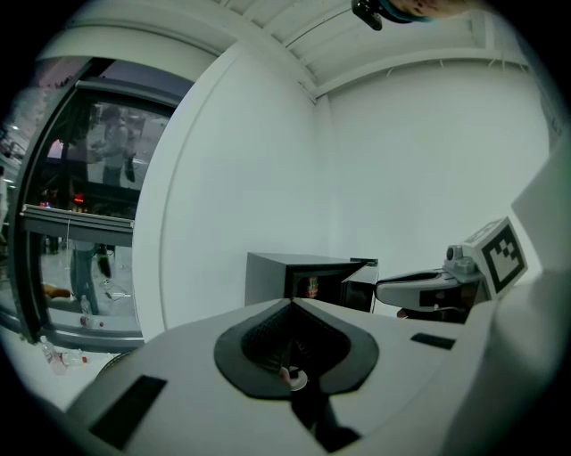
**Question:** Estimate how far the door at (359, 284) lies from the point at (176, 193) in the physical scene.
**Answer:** 61.2 centimetres

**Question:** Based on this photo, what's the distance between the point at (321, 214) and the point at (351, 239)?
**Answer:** 28.7 centimetres

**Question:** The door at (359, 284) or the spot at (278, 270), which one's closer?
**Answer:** the door

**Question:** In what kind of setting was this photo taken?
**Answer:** It was taken indoors, in a room with plain white walls and a large dark-framed window or glazed door.

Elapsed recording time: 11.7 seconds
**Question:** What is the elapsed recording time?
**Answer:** 11.7 seconds

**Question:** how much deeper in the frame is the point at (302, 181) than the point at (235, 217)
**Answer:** 34.2 centimetres

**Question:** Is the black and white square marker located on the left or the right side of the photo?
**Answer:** It is located on the right side of the photo.

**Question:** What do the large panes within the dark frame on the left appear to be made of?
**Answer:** Clear glass

